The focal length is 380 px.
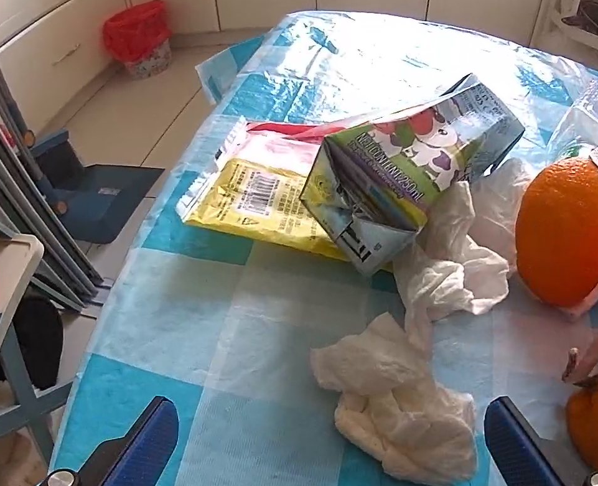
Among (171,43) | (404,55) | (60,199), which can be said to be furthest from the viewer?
(171,43)

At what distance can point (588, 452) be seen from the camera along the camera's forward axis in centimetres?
9.9

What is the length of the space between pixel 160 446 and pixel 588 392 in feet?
0.51

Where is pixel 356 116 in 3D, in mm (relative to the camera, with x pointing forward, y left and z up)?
(239, -36, 84)

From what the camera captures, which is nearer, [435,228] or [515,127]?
[435,228]

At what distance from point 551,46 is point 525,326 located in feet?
3.84

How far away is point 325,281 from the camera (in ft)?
0.53

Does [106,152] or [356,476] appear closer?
[356,476]

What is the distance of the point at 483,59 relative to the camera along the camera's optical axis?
1.009ft

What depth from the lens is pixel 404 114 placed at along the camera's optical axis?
0.13 meters

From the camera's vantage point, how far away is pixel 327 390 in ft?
0.43

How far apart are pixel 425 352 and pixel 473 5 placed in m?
1.29

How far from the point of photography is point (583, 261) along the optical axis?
0.13 meters

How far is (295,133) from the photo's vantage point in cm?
22.3

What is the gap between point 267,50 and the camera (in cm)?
30.2

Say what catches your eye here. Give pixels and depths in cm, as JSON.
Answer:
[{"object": "juice carton", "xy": [412, 169], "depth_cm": 12.2}, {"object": "dustpan", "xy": [95, 194], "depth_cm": 73.7}, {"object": "red-lined bin", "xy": [139, 38], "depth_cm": 110.3}, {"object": "yellow wrapper", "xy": [257, 200], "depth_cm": 18.1}, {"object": "crumpled white tissue", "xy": [400, 418], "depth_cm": 10.9}]

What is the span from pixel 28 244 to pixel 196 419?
30.8 cm

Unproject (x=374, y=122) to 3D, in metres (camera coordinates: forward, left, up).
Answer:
(0.128, -0.026, 0.043)
